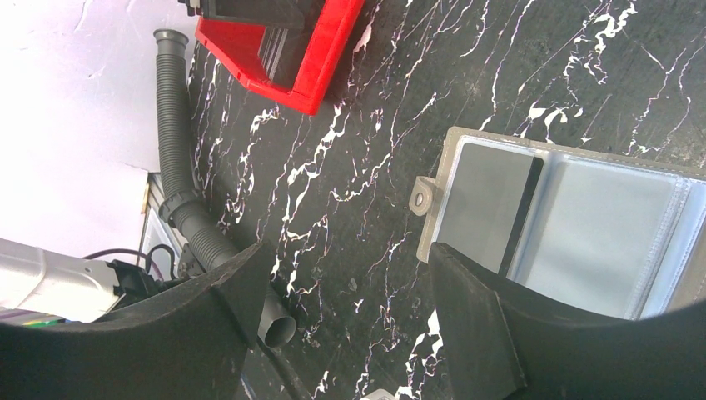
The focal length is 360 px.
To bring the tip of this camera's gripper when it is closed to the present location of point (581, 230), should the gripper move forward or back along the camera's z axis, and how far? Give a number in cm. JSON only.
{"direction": "forward", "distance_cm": 4.9}

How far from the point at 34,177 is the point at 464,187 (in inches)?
28.35

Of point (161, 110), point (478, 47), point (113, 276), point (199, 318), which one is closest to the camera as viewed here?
point (199, 318)

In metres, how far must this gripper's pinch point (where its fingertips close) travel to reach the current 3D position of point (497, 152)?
0.136

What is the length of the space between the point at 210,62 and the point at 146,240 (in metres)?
0.420

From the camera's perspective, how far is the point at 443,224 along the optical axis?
0.259 m

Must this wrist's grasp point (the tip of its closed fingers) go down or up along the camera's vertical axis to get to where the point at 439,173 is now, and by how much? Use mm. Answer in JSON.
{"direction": "up", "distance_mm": 41}

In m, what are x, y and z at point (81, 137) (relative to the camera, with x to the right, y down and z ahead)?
(-0.473, -0.116, 0.620)

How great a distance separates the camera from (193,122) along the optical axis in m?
0.599

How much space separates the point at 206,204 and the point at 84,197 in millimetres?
304

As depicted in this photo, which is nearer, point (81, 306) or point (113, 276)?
point (81, 306)

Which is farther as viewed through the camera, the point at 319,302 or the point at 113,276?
the point at 113,276

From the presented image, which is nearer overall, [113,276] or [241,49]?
[241,49]

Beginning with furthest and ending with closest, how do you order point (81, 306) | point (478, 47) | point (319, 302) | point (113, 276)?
1. point (113, 276)
2. point (81, 306)
3. point (319, 302)
4. point (478, 47)

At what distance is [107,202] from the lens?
70.9cm

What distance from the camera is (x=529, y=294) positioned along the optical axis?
0.285 ft

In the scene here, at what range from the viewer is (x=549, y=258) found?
21.0cm

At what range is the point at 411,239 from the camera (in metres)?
0.294

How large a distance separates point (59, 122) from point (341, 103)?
1.748 ft

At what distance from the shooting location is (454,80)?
267 mm

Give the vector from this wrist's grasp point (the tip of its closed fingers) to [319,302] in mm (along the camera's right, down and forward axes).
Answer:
(-33, 83, 223)

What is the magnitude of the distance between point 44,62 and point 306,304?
1.796 feet

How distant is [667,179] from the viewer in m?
0.175

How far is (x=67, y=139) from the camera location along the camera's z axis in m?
0.611

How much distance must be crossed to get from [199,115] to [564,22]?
1.728 feet

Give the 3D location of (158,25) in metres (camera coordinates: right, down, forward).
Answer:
(-0.328, -0.299, 0.600)

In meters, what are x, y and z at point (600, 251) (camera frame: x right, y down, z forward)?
(0.133, 0.025, 0.192)
